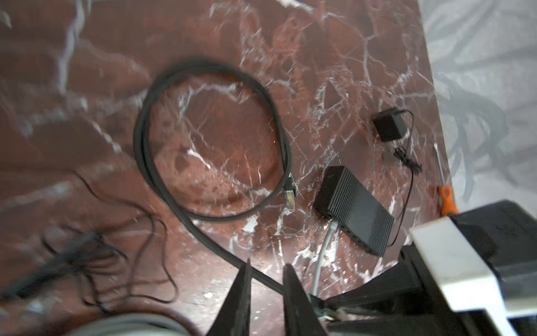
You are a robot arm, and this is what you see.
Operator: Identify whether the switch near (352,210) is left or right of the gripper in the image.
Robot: right
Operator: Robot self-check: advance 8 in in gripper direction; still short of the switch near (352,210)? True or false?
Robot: false
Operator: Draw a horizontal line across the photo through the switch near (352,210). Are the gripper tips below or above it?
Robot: below
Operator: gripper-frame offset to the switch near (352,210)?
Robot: right 4.9 in, down 3.2 in and forward 5.9 in
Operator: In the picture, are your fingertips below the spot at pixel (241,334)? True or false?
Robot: false
